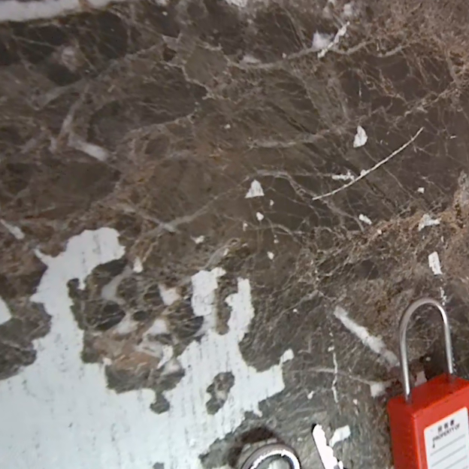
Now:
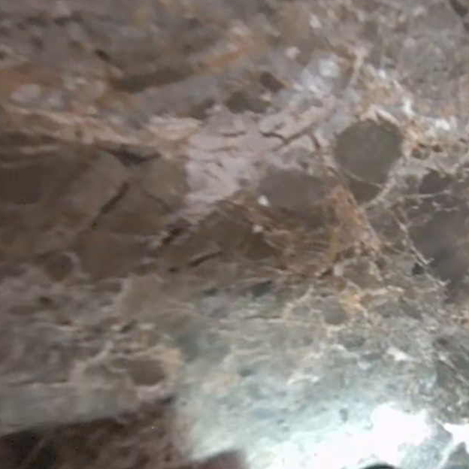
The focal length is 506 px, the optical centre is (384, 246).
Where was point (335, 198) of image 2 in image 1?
out of view
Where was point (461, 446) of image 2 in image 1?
out of view
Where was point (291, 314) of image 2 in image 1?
out of view
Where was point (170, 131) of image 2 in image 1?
out of view
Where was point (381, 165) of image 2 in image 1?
out of view
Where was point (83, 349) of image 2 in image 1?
out of view
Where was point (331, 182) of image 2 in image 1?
out of view
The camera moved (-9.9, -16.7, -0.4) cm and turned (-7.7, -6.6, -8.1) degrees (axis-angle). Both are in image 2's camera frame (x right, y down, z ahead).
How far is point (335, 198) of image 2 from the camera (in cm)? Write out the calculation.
In image 1: out of view, so can't triangulate
Depth by eye ≈ 11.1 cm
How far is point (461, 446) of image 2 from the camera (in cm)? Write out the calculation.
In image 1: out of view, so can't triangulate
Depth by eye ≈ 14.6 cm
